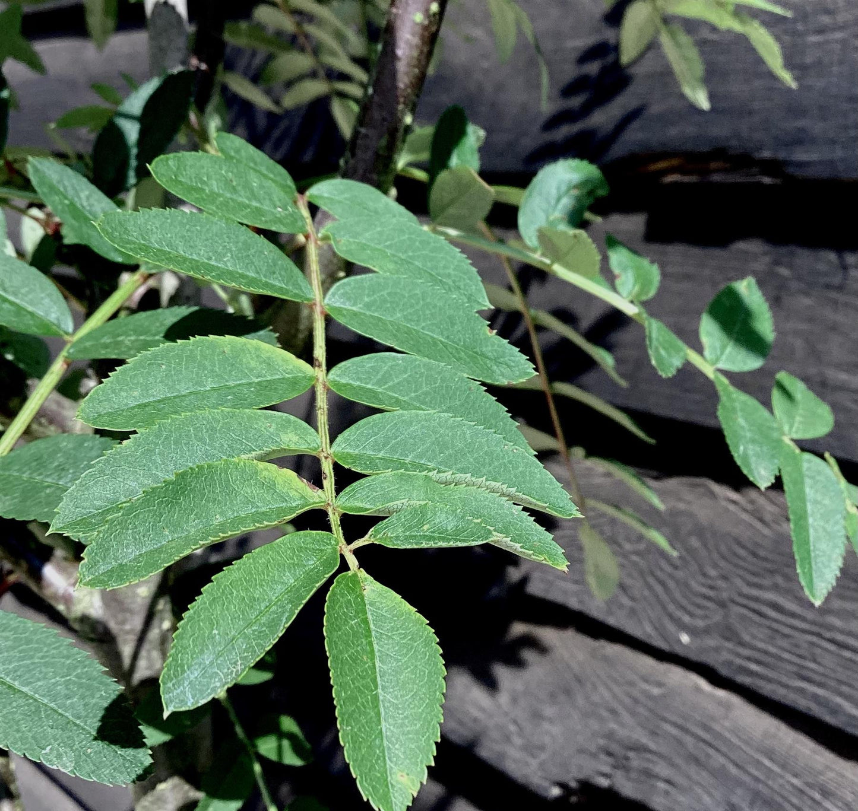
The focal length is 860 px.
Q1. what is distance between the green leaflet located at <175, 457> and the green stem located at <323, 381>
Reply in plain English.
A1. The estimated distance from the green stem located at <323, 381> to the green leaflet located at <175, 457> is 32 mm.

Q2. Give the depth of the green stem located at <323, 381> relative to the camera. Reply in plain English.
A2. By my estimate, the green stem located at <323, 381> is 144 mm from the camera.

